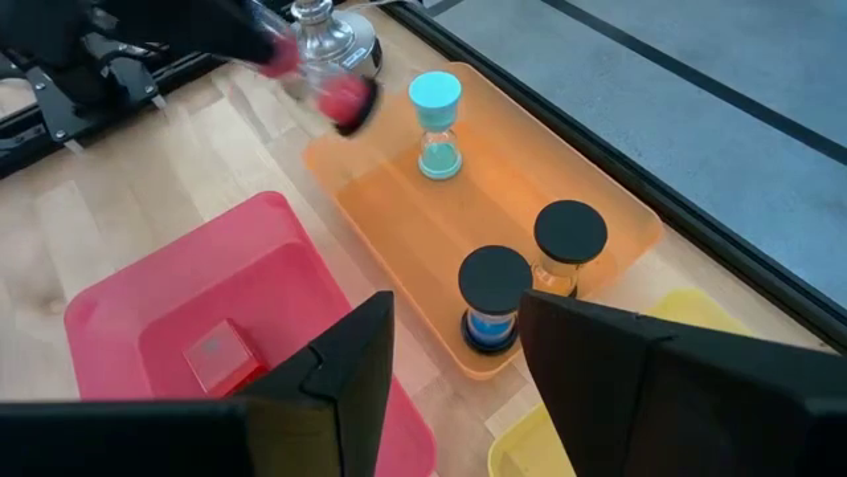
**How much do the fingers need to go left or right to get in line with the orange tray at (421, 219)? (Unit: inches) Digits only. Use signs: + is right.**
-0.5

**How far left or right should I steer the arm to line up with the red tray at (242, 272)? (Unit: inches) Digits only. Positive means right.**
-7.1

**Would the hand remain short of the teal cap at (437, 86) following a 6 inches forward move along its axis? Write 1 for yes and 0 for no.**
1

